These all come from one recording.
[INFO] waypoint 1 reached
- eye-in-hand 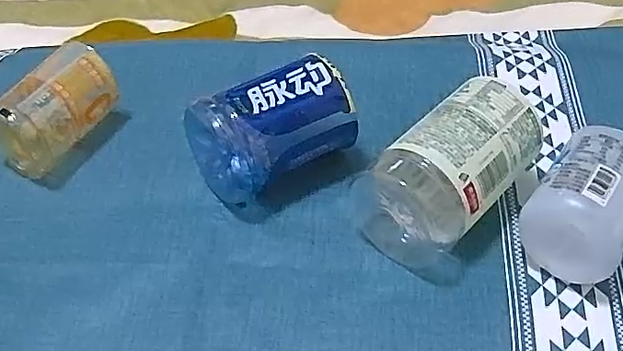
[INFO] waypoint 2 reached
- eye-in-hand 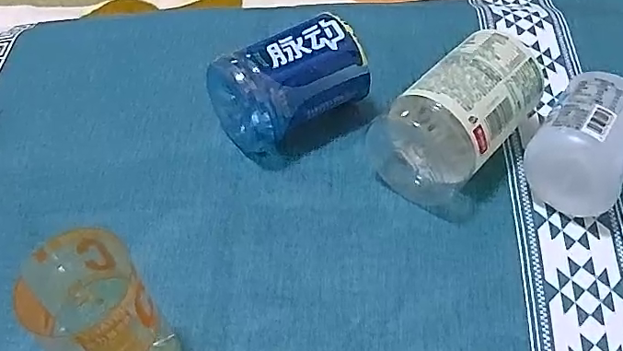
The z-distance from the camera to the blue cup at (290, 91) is 389 millimeters.
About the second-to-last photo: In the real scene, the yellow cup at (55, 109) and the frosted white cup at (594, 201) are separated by 321 millimeters, point to point.
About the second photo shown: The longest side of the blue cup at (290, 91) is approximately 101 millimeters.
